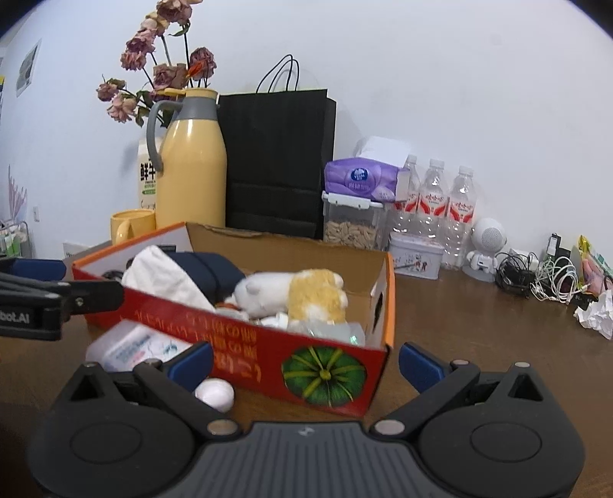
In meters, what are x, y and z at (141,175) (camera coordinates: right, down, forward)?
(-0.370, -0.226, 0.529)

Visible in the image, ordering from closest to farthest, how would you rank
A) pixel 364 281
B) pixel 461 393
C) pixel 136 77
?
pixel 461 393 < pixel 364 281 < pixel 136 77

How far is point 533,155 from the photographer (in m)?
0.458

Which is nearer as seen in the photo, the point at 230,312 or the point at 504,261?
the point at 230,312

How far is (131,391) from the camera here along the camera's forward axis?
0.073m

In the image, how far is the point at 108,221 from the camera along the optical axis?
33.52 inches

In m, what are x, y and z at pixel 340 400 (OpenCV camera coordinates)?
(0.024, 0.090, 0.193)

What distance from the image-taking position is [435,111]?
0.501 metres

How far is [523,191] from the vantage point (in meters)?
0.496

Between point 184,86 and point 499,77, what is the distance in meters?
0.702

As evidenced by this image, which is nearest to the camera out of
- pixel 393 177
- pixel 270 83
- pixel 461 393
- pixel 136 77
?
pixel 461 393

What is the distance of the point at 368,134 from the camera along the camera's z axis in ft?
1.838

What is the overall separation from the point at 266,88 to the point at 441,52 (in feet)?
1.402

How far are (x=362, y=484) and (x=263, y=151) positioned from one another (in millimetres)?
578

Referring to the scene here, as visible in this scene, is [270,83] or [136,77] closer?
[270,83]

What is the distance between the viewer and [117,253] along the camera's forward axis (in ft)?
0.996

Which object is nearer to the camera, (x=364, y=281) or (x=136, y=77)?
(x=364, y=281)

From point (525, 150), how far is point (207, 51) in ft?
2.357

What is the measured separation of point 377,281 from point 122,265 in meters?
0.341

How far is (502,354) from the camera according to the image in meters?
0.283

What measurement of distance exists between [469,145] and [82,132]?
4.310ft

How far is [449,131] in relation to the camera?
19.97 inches

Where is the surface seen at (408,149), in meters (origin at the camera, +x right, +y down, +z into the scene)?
(0.197, -0.249, 0.494)
